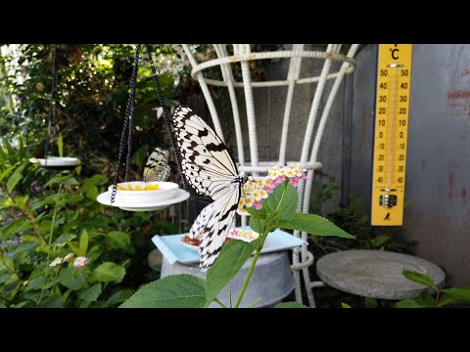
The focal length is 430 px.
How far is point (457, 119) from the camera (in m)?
1.101
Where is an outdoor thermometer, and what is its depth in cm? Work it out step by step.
Position in the image: (391, 132)
Edge pixels: (387, 224), (395, 44)
Size in pixels = √((395 − 387)² + (224 − 44)²) = 180 px
Real size ≈ 42.4 cm
Distance = focal length × real size ÷ size in pixels = 430 × 42.4 ÷ 180 = 101.3 cm
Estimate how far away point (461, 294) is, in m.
0.769
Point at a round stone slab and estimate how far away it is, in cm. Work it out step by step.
Position in the image: (376, 273)
Edge pixels: (316, 269), (444, 278)
Size in pixels = √((444 − 316)² + (278 − 269)²) = 128 px
Real size ≈ 31.3 cm
Distance = focal length × real size ÷ size in pixels = 430 × 31.3 ÷ 128 = 105.1 cm
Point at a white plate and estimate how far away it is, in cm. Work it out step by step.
Position in the image: (145, 204)
Edge pixels: (98, 201), (188, 198)
Size in pixels = √((188 − 98)² + (201 − 198)²) = 90 px
Real size ≈ 16.5 cm
Distance = focal length × real size ÷ size in pixels = 430 × 16.5 ÷ 90 = 78.8 cm
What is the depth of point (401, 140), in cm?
101.0
